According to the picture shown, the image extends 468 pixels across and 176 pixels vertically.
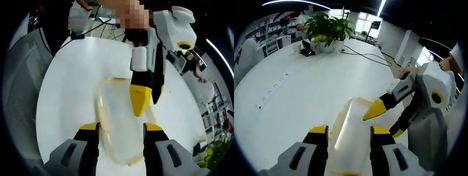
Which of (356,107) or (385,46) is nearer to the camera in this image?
(356,107)

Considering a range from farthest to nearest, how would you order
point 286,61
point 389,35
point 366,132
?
point 389,35, point 286,61, point 366,132

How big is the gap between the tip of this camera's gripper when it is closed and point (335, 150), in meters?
0.106

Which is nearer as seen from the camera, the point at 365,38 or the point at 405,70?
the point at 405,70

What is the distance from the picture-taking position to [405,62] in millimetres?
2606

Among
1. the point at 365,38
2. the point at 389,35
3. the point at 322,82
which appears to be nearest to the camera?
the point at 322,82

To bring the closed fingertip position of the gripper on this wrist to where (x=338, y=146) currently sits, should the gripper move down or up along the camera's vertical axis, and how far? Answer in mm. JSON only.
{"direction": "down", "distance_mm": 91}

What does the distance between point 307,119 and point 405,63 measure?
3792 millimetres

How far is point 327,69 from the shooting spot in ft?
1.224

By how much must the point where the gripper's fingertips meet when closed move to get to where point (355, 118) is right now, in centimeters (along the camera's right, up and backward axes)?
(2.1, -3.5, -10.5)

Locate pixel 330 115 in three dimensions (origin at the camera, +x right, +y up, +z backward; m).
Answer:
(-0.056, -0.072, -0.218)

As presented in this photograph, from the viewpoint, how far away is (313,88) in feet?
0.880

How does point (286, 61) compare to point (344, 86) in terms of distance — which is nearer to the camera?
point (344, 86)

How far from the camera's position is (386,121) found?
243 mm

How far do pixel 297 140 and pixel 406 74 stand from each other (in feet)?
0.978

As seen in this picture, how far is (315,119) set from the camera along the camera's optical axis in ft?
0.638

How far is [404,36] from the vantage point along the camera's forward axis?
3.085 m

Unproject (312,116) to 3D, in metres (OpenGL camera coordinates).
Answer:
(-0.107, -0.074, -0.199)

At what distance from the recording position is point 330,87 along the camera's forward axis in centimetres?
29.5

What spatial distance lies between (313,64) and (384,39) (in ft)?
16.970

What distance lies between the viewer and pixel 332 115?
21.7 centimetres

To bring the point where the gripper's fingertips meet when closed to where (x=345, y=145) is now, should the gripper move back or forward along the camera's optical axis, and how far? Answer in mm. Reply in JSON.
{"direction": "forward", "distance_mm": 41}

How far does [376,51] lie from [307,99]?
115.0cm

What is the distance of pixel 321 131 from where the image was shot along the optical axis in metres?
0.086

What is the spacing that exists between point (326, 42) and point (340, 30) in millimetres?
123

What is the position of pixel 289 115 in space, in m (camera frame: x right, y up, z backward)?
(-0.181, -0.074, -0.174)

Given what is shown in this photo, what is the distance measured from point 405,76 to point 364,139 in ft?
0.631
